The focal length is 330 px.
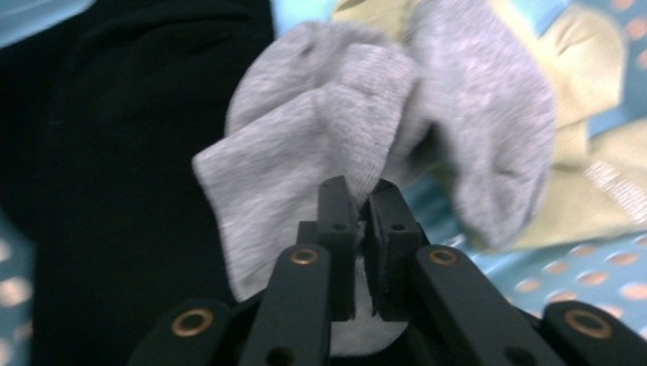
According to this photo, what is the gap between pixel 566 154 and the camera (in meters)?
0.143

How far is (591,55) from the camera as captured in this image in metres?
0.152

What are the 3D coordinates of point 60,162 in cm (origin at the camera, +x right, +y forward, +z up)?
(-9.2, 11.5, 0.7)

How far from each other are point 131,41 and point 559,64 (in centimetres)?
17.7

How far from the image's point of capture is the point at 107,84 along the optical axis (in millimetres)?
118

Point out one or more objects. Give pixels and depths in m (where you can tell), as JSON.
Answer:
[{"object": "grey sock", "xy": [344, 107]}, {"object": "yellow sock", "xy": [571, 147], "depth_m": 0.143}, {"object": "black sock", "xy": [115, 153], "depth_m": 0.120}]

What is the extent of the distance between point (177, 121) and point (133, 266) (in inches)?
2.24

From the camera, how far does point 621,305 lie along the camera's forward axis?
0.342 ft

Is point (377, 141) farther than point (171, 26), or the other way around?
point (171, 26)

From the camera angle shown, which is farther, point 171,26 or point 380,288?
point 171,26

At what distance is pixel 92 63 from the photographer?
117 millimetres

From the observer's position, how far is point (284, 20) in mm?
146

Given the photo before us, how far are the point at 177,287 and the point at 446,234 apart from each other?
11.7 centimetres

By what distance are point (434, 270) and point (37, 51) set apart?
142 mm

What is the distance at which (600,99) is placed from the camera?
141 millimetres

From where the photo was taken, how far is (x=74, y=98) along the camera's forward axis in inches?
4.56

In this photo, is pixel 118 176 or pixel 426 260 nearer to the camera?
pixel 426 260

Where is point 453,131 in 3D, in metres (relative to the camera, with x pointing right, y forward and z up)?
(0.038, 0.097, 0.015)
